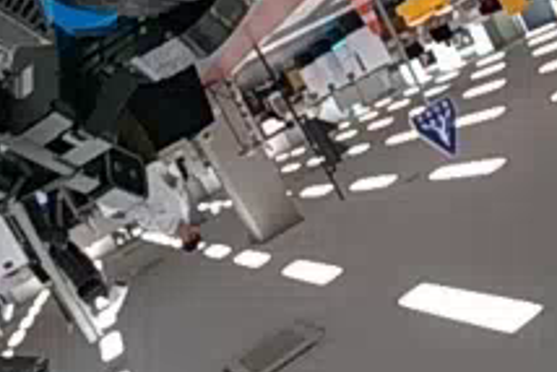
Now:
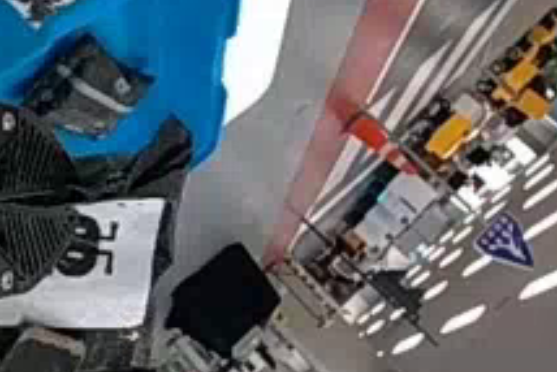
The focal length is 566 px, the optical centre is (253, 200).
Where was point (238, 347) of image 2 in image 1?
[162, 154]
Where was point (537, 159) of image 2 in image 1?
[492, 54]
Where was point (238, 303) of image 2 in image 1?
[172, 111]
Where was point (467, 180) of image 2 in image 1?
[421, 54]
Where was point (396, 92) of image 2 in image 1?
out of view
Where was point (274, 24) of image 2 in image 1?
out of view
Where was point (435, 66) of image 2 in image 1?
out of view
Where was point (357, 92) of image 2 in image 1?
out of view
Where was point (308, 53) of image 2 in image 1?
out of view
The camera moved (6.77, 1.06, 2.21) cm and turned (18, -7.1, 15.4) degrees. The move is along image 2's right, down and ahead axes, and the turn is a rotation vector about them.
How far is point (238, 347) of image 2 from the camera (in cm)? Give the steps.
Match in image 1: (162, 154)
Lens distortion: small
Corrected for the turn = (162, 154) rotated by (-18, 7.1, -15.4) degrees = (246, 349)
Disparity in x = 246 - 238 = 8 px, too small to triangulate
Depth by eye: about 494.2 cm
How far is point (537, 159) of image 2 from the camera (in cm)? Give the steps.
Match in image 1: (492, 54)
Lens distortion: small
Corrected for the turn = (492, 54) rotated by (-18, 7.1, -15.4) degrees = (540, 162)
Disparity in x = 540 - 537 = 3 px, too small to triangulate
Depth by eye: about 983.9 cm
